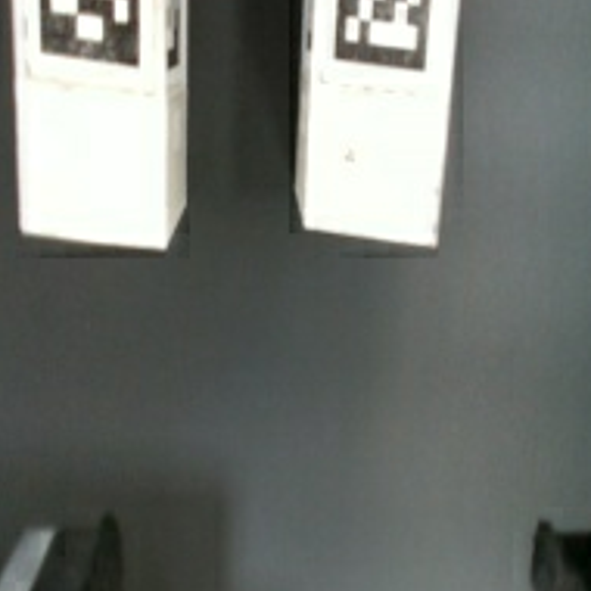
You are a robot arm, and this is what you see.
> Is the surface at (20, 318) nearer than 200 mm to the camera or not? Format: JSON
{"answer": true}
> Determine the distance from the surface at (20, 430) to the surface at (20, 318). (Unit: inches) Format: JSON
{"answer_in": 0.8}
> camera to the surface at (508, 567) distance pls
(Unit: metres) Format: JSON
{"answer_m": 0.161}
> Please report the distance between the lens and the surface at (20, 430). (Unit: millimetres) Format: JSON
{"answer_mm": 143}
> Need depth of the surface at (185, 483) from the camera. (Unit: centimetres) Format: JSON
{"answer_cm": 14.9}
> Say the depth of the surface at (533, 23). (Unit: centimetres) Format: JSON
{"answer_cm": 13.4}
